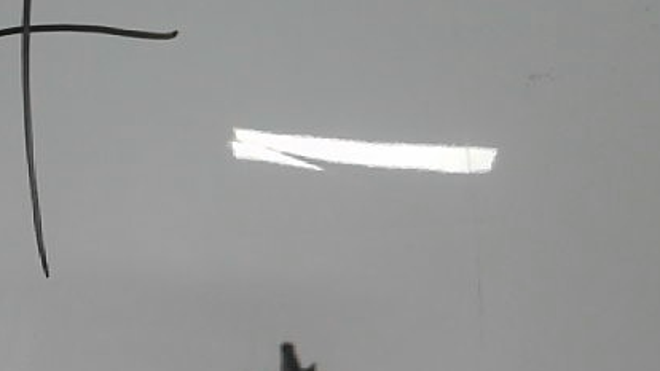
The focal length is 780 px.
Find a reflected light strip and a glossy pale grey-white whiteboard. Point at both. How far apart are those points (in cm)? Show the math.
Reflected light strip: pixel (252, 145), depth ≈ 33.9 cm
Glossy pale grey-white whiteboard: pixel (542, 328), depth ≈ 33.0 cm
Offset across the image ≈ 14.5 cm
Depth offset = 33.9 - 33.0 = 0.9 cm
Straight-line distance = sqrt(offset across the image^2 + depth offset^2) = sqrt(14.5^2 + 0.9^2) = 14.5 cm
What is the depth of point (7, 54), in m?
0.346
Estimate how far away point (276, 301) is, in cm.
33.8
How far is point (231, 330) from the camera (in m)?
0.339
